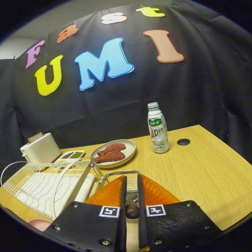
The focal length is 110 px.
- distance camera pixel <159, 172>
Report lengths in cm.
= 28.7
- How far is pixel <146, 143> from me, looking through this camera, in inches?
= 19.7
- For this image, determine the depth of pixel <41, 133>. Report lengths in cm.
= 54.8
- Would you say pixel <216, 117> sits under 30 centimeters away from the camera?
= No.
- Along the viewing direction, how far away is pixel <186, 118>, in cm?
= 54.5
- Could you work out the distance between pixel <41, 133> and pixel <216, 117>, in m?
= 1.043
